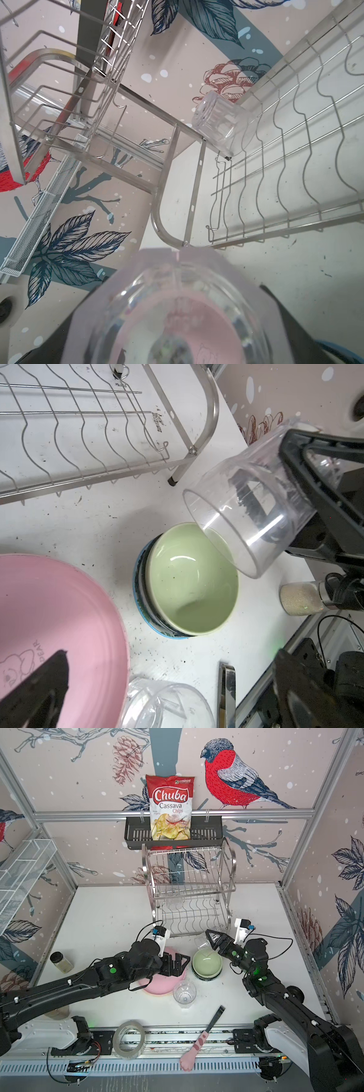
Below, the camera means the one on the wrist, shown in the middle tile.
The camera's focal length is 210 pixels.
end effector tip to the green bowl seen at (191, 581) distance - 18.3 cm
